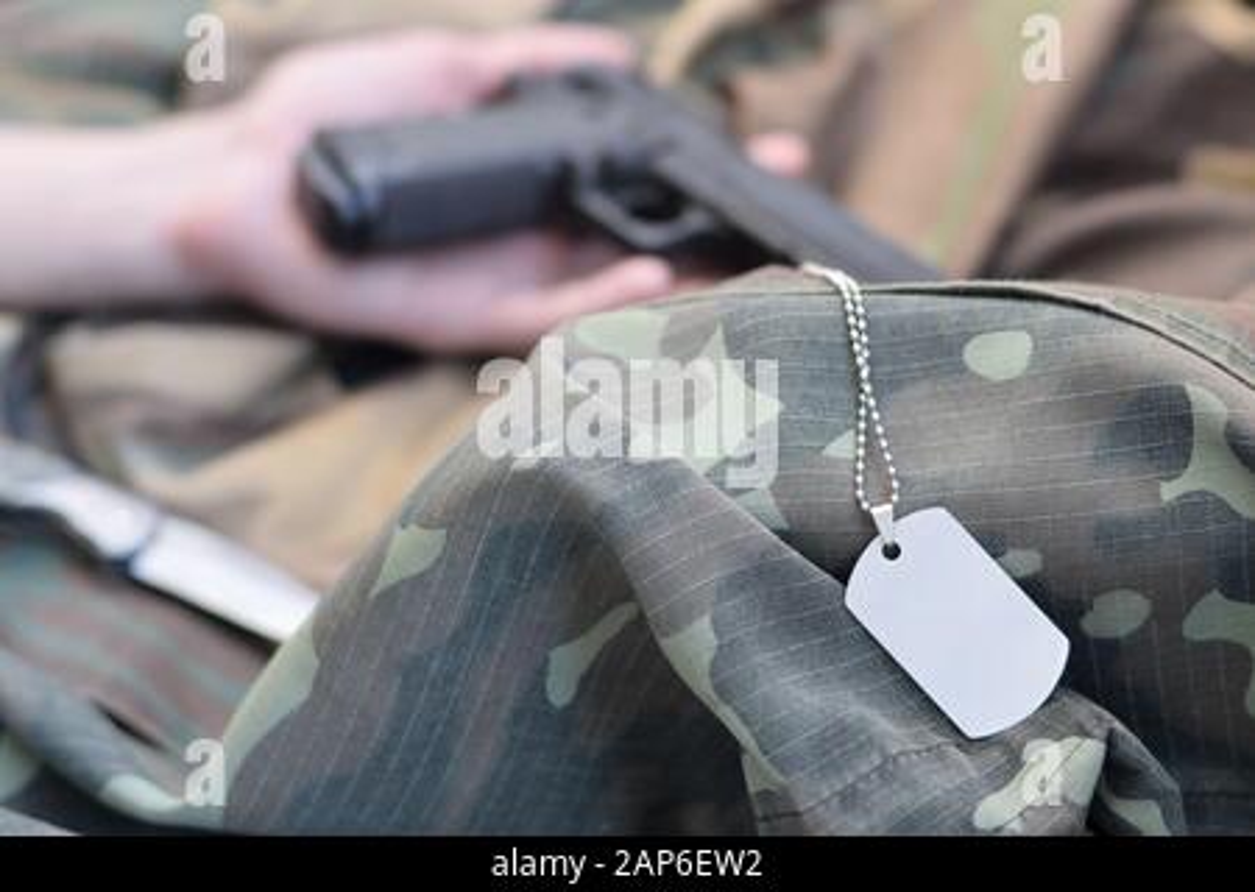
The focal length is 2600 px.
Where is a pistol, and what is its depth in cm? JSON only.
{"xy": [578, 179], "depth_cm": 85.4}
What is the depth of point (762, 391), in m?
0.617
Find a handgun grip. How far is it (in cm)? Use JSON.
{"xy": [433, 179], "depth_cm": 81.8}
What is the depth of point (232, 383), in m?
0.795
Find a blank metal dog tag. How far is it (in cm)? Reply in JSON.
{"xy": [957, 623], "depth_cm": 60.7}
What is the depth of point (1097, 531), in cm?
60.6
